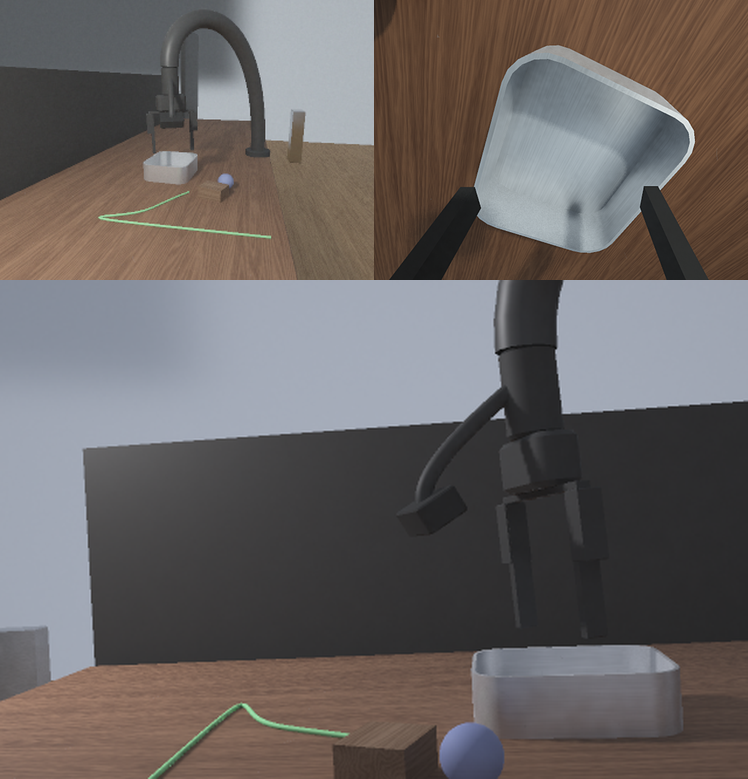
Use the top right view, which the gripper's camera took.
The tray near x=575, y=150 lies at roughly 18.9 cm from the camera.
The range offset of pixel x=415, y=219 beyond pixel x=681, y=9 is 14.0 cm.
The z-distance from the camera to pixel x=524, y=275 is 31.4 cm.
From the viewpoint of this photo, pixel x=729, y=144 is 17.1 cm away.
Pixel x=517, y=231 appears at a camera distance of 18.7 cm.
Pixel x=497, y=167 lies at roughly 20.9 cm from the camera.
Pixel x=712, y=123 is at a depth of 16.3 cm.
